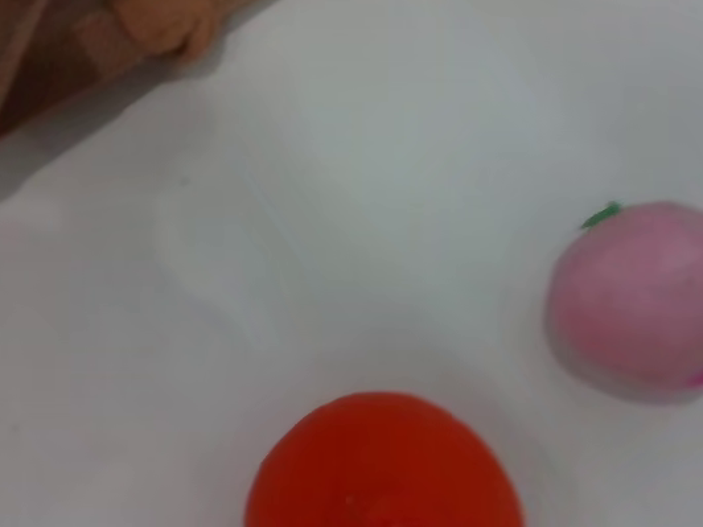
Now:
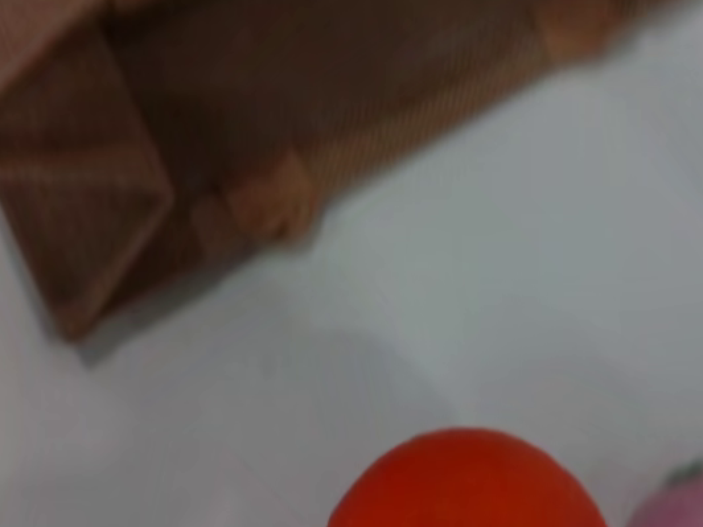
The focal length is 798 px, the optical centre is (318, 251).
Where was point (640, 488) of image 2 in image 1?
[562, 233]
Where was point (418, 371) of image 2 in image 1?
[338, 152]
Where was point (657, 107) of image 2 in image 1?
out of view
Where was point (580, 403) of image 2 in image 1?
[499, 163]
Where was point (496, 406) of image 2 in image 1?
[418, 175]
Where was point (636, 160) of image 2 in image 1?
out of view
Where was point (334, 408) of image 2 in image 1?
[257, 196]
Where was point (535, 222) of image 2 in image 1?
out of view
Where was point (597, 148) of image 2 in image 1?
out of view
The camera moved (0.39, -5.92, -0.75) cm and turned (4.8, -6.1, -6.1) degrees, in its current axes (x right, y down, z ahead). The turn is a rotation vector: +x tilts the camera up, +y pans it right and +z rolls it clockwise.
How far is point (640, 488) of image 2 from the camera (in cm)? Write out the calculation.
Match in image 1: (562, 233)
Lens distortion: small
Without the rotation = (562, 233) rotated by (-4.8, 6.1, 6.1) degrees = (656, 332)
Parallax in y = 332 − 488 = -156 px
Pixels from centre = 332 − 251 = 81 px
Depth = (focal length × move down − pixels from centre × move ahead) ÷ parallax = (798 × (-5.92) − 81 × (-0.75)) ÷ (-156) = (-4724.16 − (-60.75)) ÷ (-156) = -4663.41 ÷ (-156) = 29.9 cm
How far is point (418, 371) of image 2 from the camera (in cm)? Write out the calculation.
Match in image 1: (338, 152)
Lens distortion: small
Without the rotation = (338, 152) rotated by (-4.8, 6.1, 6.1) degrees = (430, 226)
Parallax in y = 226 − 371 = -145 px
Pixels from centre = 226 − 251 = -25 px
Depth = (focal length × move down − pixels from centre × move ahead) ÷ parallax = (798 × (-5.92) − (-25) × (-0.75)) ÷ (-145) = (-4724.16 − 18.75) ÷ (-145) = -4742.91 ÷ (-145) = 32.7 cm
